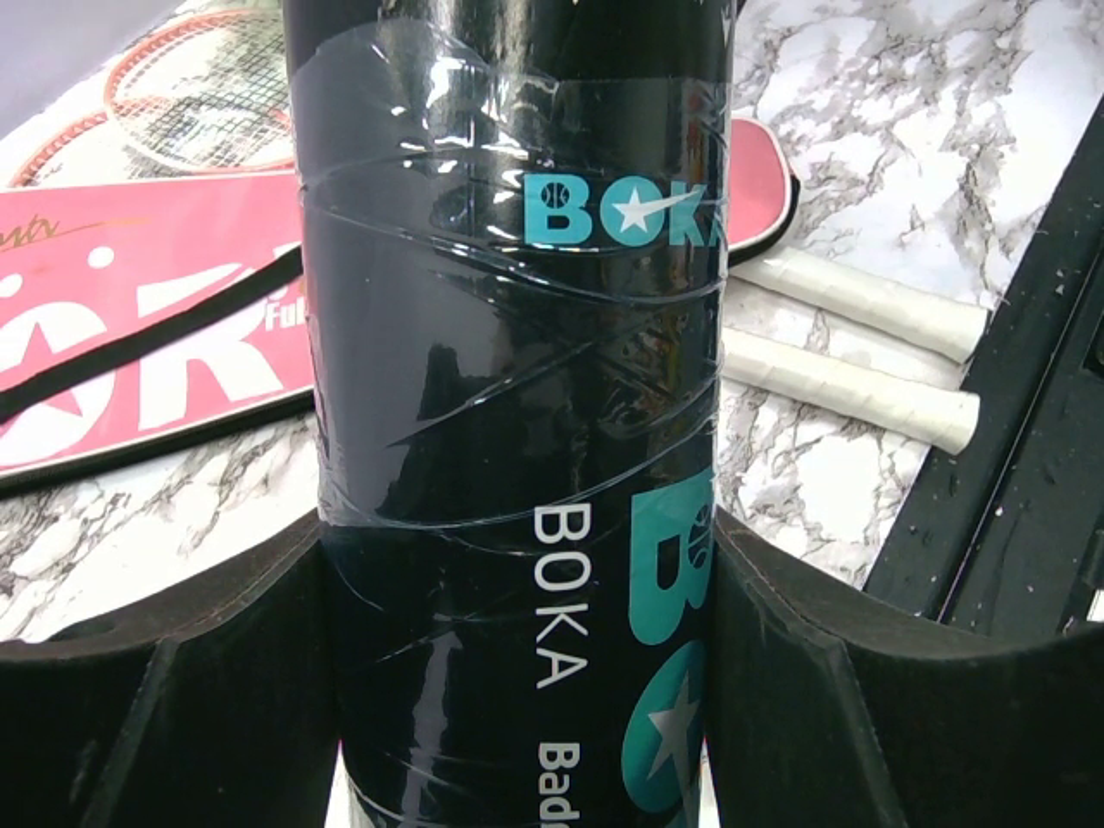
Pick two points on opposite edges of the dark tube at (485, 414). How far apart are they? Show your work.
Actual span ≈ 5.6 cm
Opposite edges: (319, 414), (715, 414)
Span in the image = 715 − 319 = 396 px
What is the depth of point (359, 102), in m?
0.076
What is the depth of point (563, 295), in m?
0.079
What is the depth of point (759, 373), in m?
0.348
